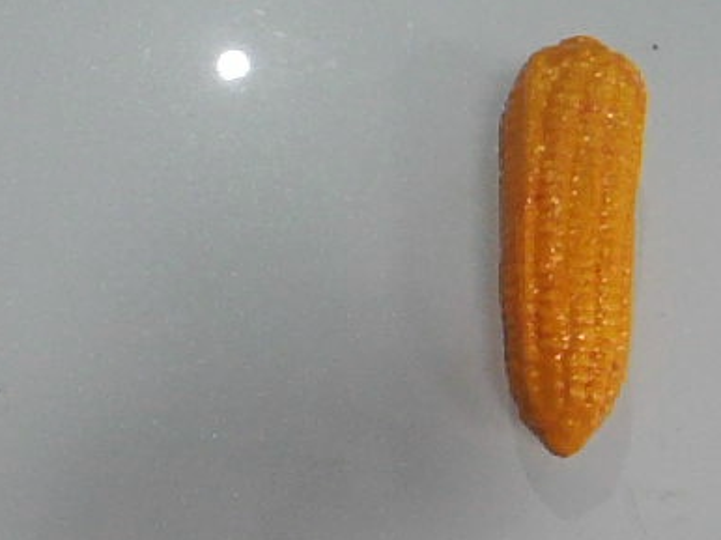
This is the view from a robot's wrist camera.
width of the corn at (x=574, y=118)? 4.0 cm.
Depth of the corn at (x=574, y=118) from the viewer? 29.4 cm.
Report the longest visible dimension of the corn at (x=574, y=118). 13.5 cm.
